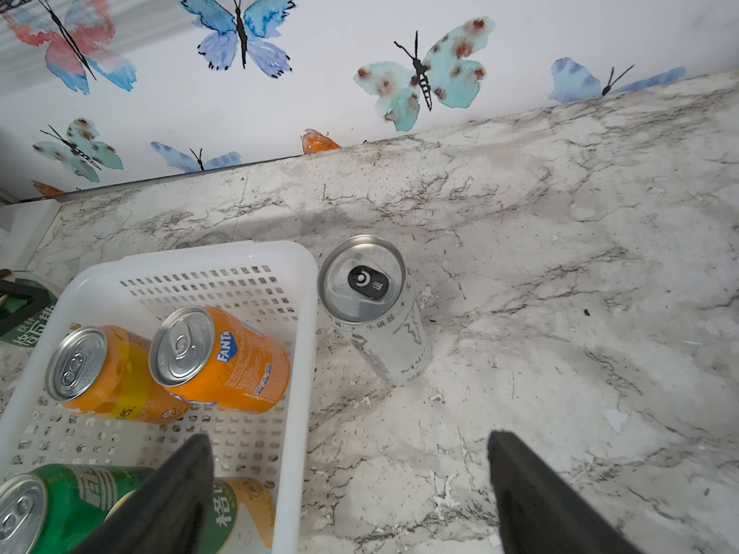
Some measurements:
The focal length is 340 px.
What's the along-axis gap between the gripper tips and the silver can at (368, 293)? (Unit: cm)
10.3 cm
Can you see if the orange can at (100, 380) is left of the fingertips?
yes
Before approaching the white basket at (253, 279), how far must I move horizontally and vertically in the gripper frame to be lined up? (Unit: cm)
8.1 cm left, 6.1 cm down
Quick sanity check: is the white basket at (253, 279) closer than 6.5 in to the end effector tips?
no
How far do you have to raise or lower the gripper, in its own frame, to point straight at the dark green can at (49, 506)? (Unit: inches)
5.6 in down
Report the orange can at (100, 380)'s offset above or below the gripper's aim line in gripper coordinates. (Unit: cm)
9.9 cm down
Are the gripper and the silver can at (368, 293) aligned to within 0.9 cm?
no
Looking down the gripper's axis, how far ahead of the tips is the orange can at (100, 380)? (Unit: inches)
4.9 in
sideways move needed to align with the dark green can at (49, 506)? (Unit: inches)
7.5 in left
